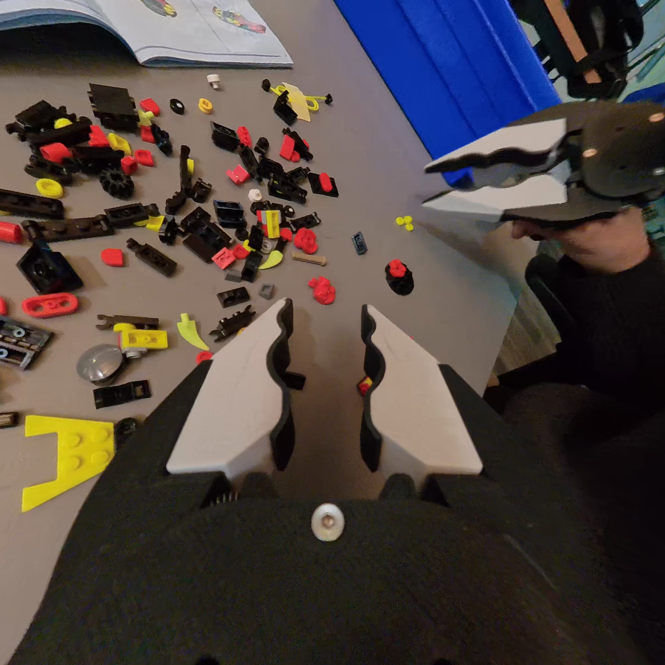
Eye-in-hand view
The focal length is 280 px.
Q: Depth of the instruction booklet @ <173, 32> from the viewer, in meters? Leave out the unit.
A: 0.180
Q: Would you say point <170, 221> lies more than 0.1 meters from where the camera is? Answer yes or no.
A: Yes
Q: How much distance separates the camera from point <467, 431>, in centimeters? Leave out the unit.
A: 7.1
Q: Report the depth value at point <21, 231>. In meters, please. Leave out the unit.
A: 0.112
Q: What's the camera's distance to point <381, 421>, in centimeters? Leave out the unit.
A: 7.4
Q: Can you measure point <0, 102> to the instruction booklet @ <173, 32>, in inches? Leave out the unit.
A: 4.6
